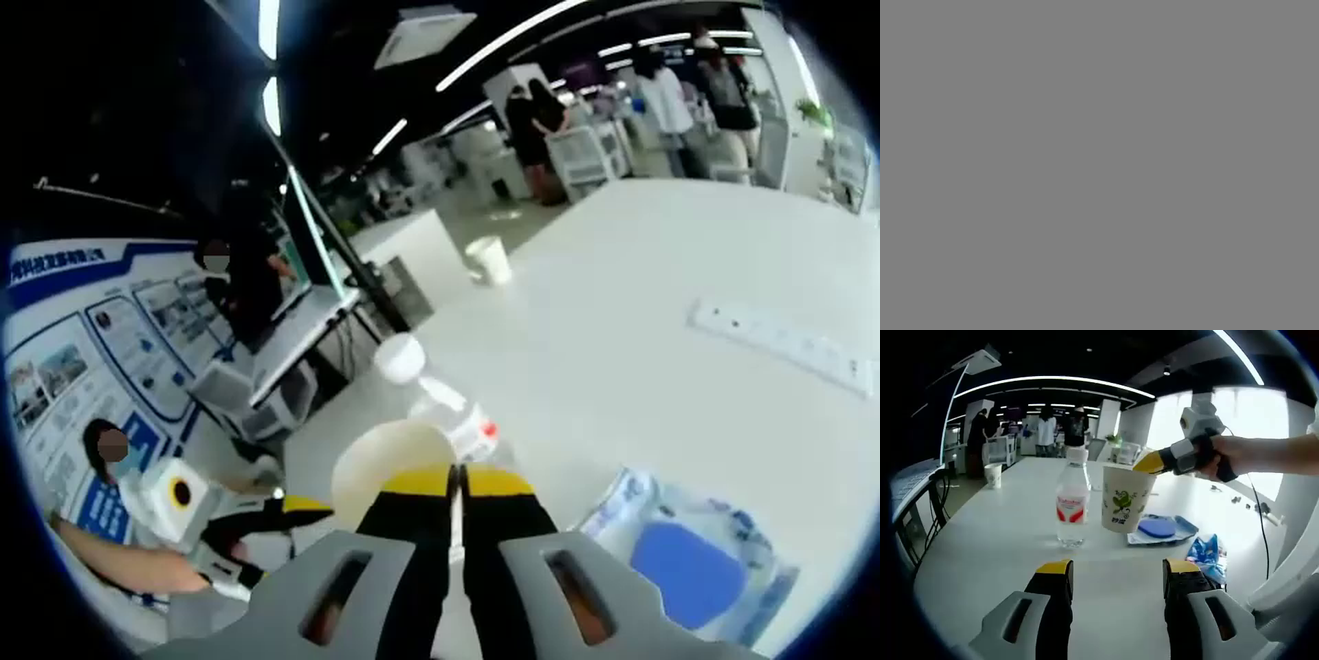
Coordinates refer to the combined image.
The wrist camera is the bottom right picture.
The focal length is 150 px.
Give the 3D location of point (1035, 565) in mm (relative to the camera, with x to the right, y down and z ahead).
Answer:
(-129, 108, 198)

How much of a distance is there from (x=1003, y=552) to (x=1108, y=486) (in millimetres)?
224

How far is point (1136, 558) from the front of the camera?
0.26m

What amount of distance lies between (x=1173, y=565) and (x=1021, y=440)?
5.20m

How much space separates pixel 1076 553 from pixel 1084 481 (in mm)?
133

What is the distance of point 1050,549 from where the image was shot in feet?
0.79

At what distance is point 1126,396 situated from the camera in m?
4.40

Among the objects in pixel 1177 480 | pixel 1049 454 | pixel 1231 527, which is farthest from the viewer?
pixel 1049 454

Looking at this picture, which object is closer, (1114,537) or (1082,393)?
(1114,537)

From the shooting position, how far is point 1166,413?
3.41 m

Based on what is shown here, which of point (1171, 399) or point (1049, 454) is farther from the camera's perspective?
point (1171, 399)

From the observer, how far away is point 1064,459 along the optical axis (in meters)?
0.99

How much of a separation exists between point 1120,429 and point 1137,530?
20.770ft

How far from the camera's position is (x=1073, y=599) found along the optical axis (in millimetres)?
163

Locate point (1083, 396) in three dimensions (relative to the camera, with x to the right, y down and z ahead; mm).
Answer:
(-1138, -3898, 4422)

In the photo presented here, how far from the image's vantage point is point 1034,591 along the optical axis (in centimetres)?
6.0

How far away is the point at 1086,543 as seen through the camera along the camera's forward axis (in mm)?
279
